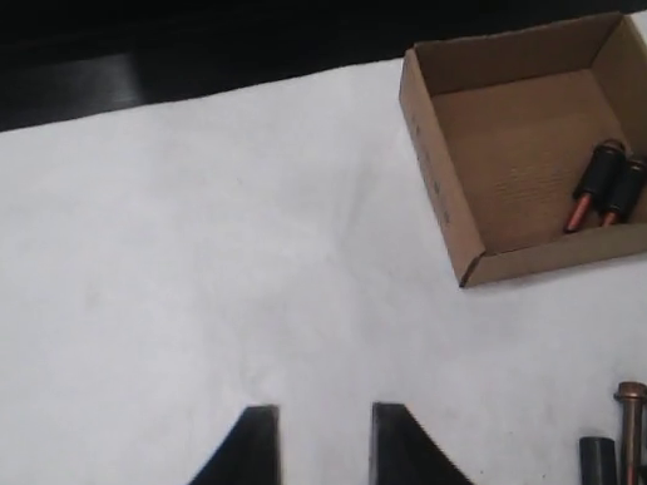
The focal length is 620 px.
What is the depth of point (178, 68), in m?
0.46
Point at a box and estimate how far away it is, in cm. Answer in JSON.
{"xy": [569, 255], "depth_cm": 37.3}
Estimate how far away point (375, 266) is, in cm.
39.9
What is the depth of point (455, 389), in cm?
36.8
